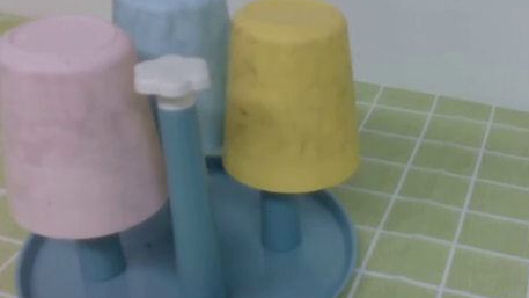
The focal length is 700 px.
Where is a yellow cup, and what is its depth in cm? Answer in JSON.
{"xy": [292, 140], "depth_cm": 37.6}
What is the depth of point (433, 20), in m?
0.58
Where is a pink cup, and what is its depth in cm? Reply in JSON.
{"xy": [83, 154], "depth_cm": 33.1}
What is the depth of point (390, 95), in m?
0.62
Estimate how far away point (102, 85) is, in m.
0.32
